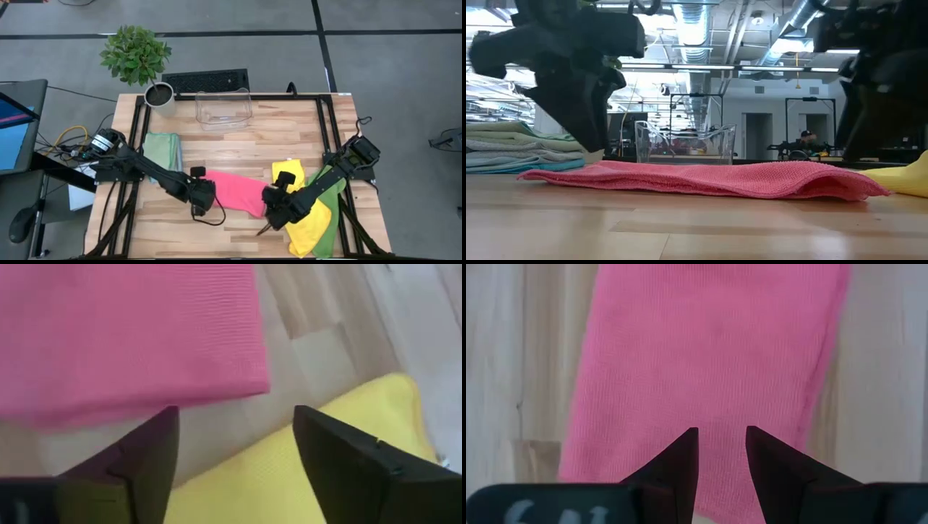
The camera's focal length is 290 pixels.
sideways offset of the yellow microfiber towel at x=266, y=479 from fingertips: Right 1.6 centimetres.
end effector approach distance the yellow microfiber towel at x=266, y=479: 1.4 centimetres.
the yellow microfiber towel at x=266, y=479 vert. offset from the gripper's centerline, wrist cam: Down 4.4 centimetres.
